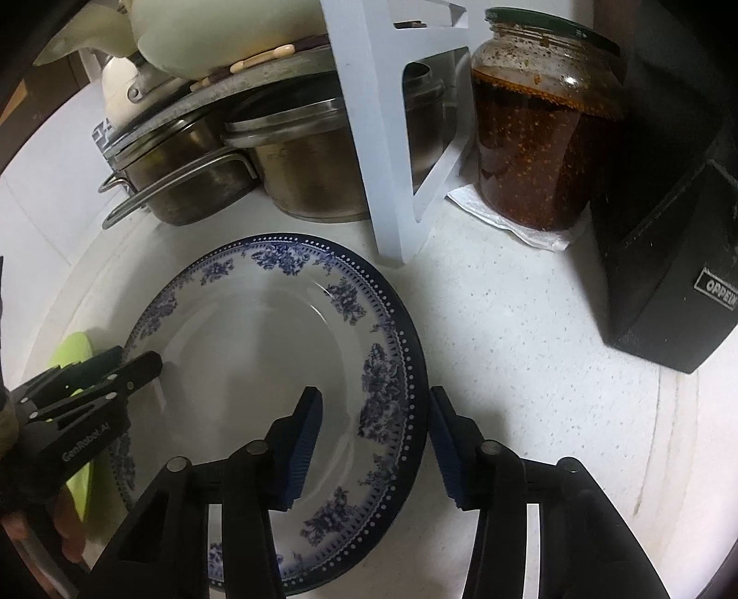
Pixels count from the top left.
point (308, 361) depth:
5.6 inches
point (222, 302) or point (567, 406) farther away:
point (222, 302)
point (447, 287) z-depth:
6.2 inches
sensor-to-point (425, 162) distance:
6.8 inches
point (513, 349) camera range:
5.2 inches
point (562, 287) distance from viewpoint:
5.7 inches
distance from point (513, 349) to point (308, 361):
4.2 inches
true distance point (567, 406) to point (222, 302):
8.5 inches
